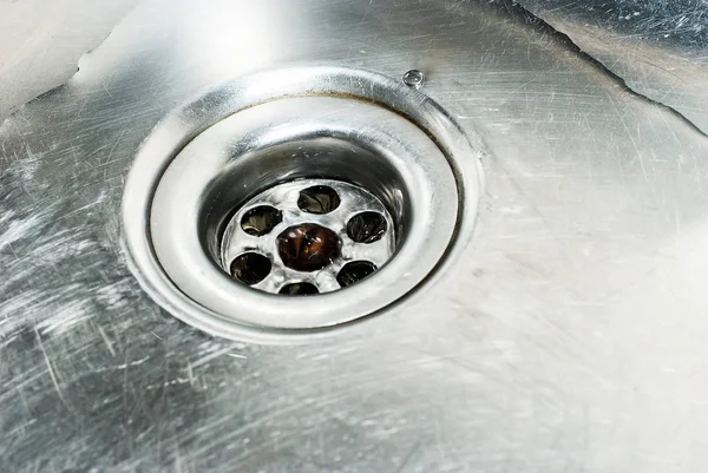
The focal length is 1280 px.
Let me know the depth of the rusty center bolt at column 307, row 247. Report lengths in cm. Depth: 29.1 centimetres.
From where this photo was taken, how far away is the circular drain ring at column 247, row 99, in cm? The camera is 30.1 centimetres from the circular drain ring at column 247, row 99.
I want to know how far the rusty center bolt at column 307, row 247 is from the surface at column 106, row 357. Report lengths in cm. About 5.6 centimetres apart.
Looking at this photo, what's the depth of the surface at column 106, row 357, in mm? Somewhere near 259 millimetres.
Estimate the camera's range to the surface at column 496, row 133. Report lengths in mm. Around 286 millimetres.
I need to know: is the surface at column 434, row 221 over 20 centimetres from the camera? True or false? true
